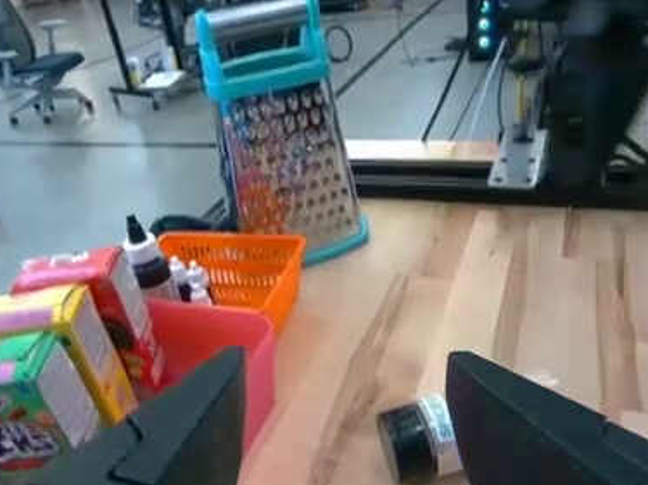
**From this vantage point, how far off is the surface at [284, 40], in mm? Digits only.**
538

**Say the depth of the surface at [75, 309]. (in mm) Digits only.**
338

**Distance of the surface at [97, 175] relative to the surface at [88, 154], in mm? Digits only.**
386

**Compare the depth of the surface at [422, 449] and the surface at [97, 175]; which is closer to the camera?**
surface at [422, 449]

